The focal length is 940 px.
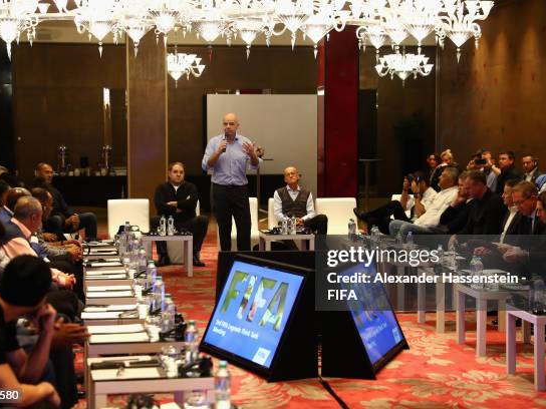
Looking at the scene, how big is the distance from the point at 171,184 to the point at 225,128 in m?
1.33

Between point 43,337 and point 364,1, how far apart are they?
828 centimetres

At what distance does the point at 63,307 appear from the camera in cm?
552

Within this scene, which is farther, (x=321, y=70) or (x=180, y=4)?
(x=321, y=70)

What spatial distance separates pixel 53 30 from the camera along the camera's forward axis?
59.1 feet

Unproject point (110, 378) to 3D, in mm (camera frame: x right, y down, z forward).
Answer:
(-673, 723, 3876)

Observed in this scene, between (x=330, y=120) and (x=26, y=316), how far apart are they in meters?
8.92

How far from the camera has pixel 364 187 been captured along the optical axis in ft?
64.4

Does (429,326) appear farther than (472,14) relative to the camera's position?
No

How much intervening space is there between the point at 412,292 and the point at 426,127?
10.7m

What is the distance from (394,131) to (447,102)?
1.47 metres

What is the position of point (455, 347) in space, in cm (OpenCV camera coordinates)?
(133, 105, 687)

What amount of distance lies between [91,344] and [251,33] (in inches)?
269

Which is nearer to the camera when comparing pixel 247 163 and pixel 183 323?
pixel 183 323

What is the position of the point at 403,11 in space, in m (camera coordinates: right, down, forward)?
(1.45, -2.13, 10.36)

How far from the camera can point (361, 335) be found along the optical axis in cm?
570

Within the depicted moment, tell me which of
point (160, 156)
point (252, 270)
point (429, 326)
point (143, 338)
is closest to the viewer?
point (143, 338)

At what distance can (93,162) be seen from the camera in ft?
62.9

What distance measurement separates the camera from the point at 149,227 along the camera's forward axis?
11.3 metres

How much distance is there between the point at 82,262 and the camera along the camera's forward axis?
7.73m

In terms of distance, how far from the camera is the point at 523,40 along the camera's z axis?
1496cm

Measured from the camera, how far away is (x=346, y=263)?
5.94 m

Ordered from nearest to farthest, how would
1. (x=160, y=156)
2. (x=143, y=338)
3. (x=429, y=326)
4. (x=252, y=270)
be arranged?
(x=143, y=338), (x=252, y=270), (x=429, y=326), (x=160, y=156)
